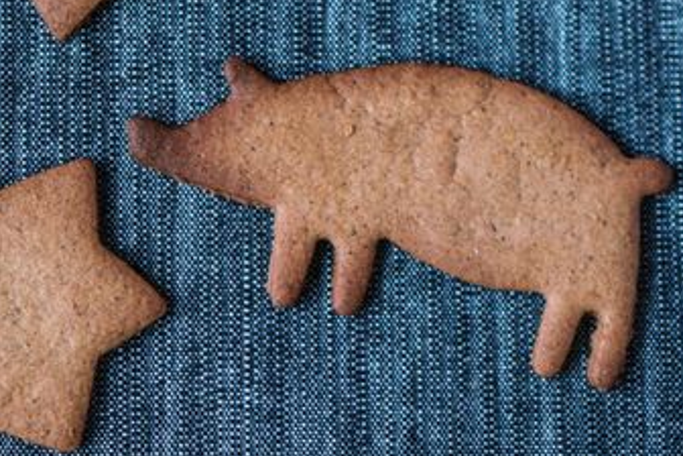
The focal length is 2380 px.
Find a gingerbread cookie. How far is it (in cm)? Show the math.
Location: (431, 188)
Endpoints: (131, 123), (639, 245)
Apparent size = √((639 - 131)² + (245 - 123)²) = 522 px
Actual size ≈ 11.2 cm
Distance = focal length · actual size / apparent size = 2380 · 11.2 / 522 = 51.1 cm
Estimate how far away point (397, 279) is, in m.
0.514
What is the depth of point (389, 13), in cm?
51.6
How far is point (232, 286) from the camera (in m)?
0.513
